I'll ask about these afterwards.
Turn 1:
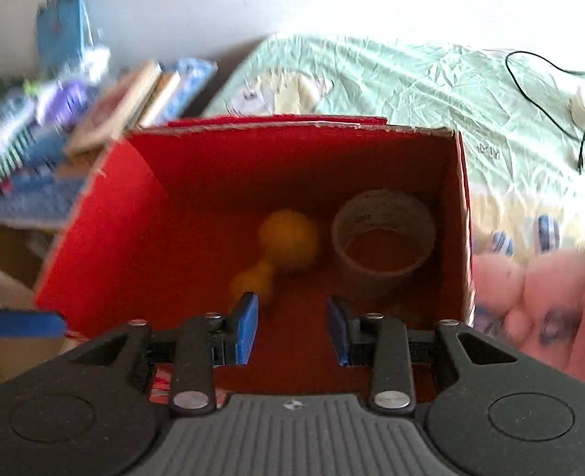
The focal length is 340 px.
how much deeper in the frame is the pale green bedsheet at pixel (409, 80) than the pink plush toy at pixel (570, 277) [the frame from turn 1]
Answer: Around 258 millimeters.
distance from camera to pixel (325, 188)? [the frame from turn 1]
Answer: Around 277 millimeters.
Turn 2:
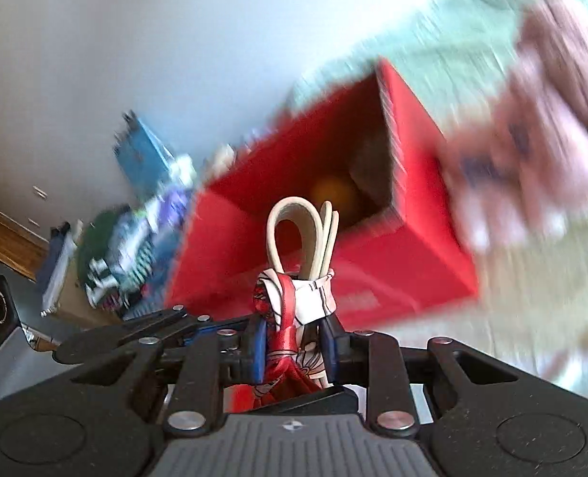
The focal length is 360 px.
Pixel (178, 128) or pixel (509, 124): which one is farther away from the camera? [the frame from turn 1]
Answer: Pixel (509, 124).
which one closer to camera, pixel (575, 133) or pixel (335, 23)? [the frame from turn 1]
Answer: Pixel (575, 133).
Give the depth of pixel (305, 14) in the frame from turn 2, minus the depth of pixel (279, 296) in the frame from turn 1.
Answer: 298 millimeters.
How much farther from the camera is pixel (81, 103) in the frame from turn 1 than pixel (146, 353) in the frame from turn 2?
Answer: 546 millimeters.
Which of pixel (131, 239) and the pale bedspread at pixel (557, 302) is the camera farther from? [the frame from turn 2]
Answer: Pixel (131, 239).
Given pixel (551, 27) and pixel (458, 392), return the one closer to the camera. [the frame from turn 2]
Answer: Pixel (458, 392).
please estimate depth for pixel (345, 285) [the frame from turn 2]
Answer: Around 260 millimeters.
